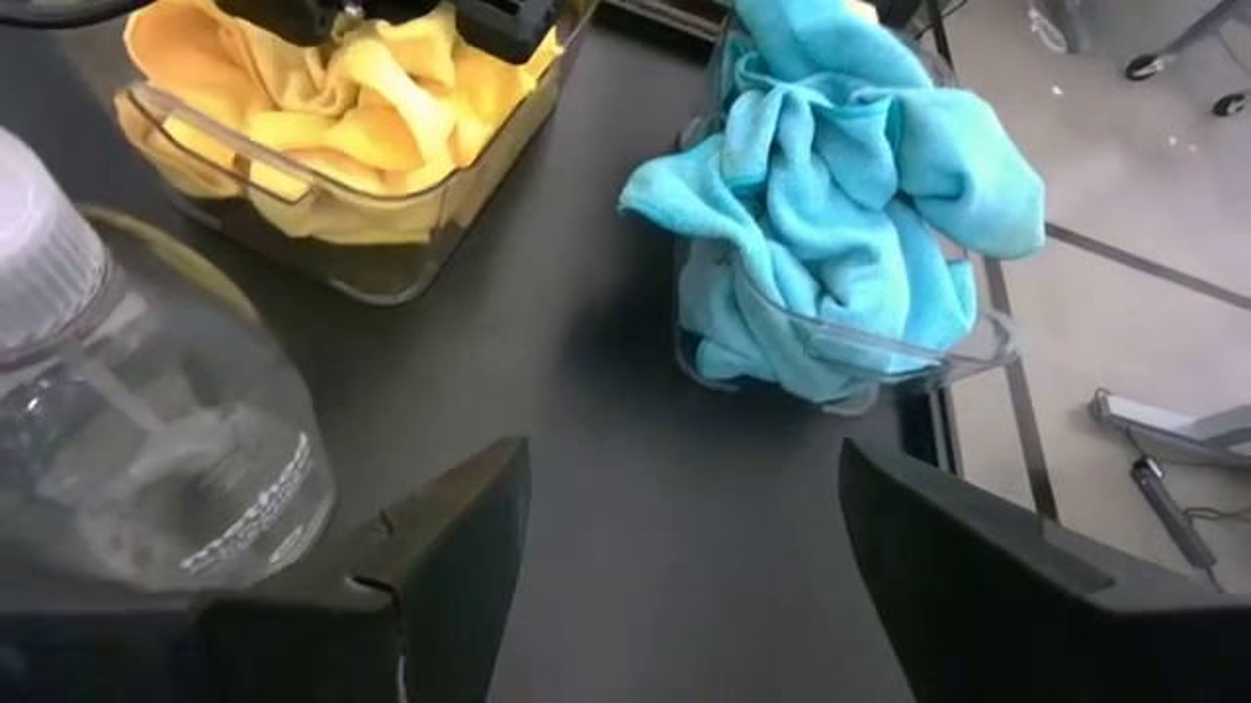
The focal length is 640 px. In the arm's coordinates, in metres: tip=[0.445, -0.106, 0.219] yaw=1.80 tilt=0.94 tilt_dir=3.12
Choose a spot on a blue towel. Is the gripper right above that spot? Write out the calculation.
Blue towel: at (862, 157)
Where the gripper would land: (499, 630)
Error right in the picture ≈ 0.138 m
Error up in the picture ≈ 0.210 m
Picture right, in the arm's axes = (cos(yaw), sin(yaw)) = (cos(1.80), sin(1.80)) = (-0.227, 0.974)
Picture up, in the arm's axes = (-sin(yaw), cos(yaw)) = (-0.974, -0.227)
Move = error right × picture right + error up × picture up = 0.138 × (-0.227, 0.974) + 0.210 × (-0.974, -0.227) = (-0.236, 0.087) m
Target = tip + move = (0.445, -0.106) + (-0.236, 0.087) = (0.209, -0.019) m
Distance to move = √((-0.236)² + 0.087²) = 0.252 m
Lined up (within 0.02 m)? 0.252 ≥ 0.02, so no
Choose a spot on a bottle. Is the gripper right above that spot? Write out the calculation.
Bottle: at (167, 485)
Where the gripper would land: (499, 630)
Error right in the picture ≈ -0.103 m
Error up in the picture ≈ 0.010 m
Picture right, in the arm's axes = (cos(yaw), sin(yaw)) = (cos(1.80), sin(1.80)) = (-0.227, 0.974)
Picture up, in the arm's axes = (-sin(yaw), cos(yaw)) = (-0.974, -0.227)
Move = error right × picture right + error up × picture up = -0.103 × (-0.227, 0.974) + 0.010 × (-0.974, -0.227) = (0.014, -0.103) m
Target = tip + move = (0.445, -0.106) + (0.014, -0.103) = (0.459, -0.209) m
Distance to move = √(0.014² + (-0.103)²) = 0.104 m
Lined up (within 0.02 m)? 0.104 ≥ 0.02, so no
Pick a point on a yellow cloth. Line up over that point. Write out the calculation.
Yellow cloth: at (376, 110)
Where the gripper would land: (499, 630)
Error right in the picture ≈ -0.087 m
Error up in the picture ≈ 0.176 m
Picture right, in the arm's axes = (cos(yaw), sin(yaw)) = (cos(1.80), sin(1.80)) = (-0.227, 0.974)
Picture up, in the arm's axes = (-sin(yaw), cos(yaw)) = (-0.974, -0.227)
Move = error right × picture right + error up × picture up = -0.087 × (-0.227, 0.974) + 0.176 × (-0.974, -0.227) = (-0.152, -0.125) m
Target = tip + move = (0.445, -0.106) + (-0.152, -0.125) = (0.293, -0.231) m
Distance to move = √((-0.152)² + (-0.125)²) = 0.197 m
Lined up before moving (within 0.02 m)? 0.197 ≥ 0.02, so no
